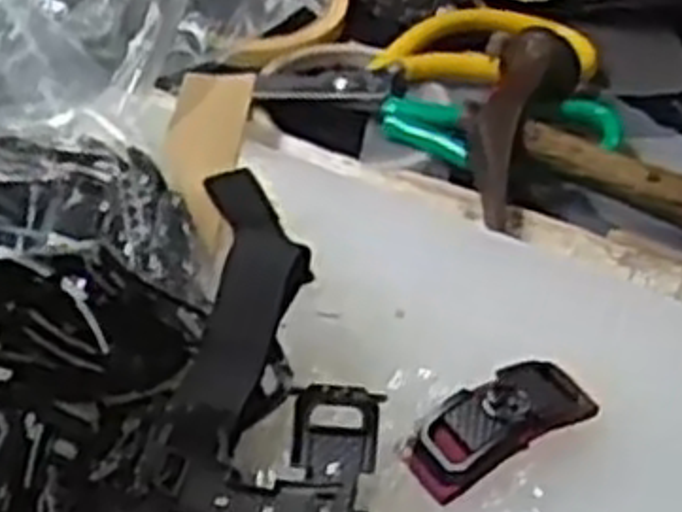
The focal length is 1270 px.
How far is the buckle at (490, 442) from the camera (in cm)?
39.7
